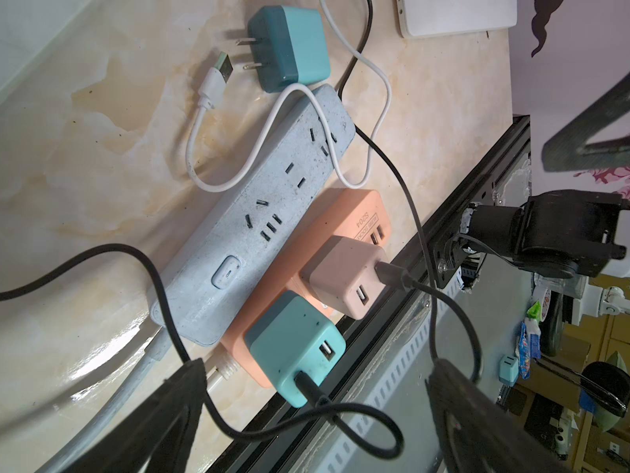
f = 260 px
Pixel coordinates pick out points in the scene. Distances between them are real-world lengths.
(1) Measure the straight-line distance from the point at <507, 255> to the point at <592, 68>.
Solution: 0.403 m
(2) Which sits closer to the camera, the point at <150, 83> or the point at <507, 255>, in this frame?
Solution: the point at <150, 83>
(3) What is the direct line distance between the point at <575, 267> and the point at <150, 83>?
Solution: 0.397 m
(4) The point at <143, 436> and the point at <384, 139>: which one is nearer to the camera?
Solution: the point at <143, 436>
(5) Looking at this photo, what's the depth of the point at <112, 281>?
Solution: 0.140 m
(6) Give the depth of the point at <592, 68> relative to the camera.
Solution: 0.456 m
